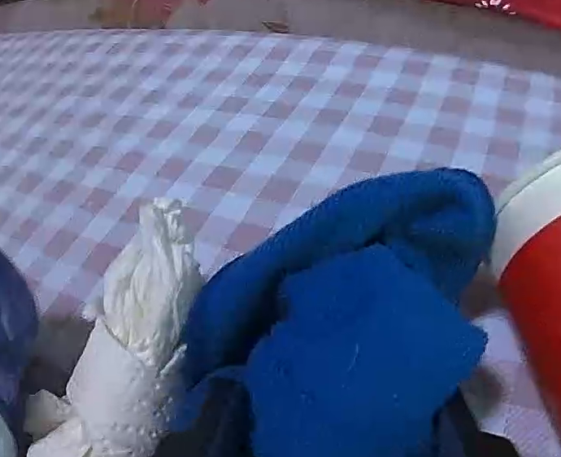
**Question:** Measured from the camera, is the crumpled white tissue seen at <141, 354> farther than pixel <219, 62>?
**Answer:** No

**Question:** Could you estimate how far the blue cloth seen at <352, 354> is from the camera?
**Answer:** Approximately 0.100 metres

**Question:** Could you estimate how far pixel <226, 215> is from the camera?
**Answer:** Approximately 0.210 metres

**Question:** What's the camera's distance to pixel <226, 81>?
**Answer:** Approximately 0.294 metres

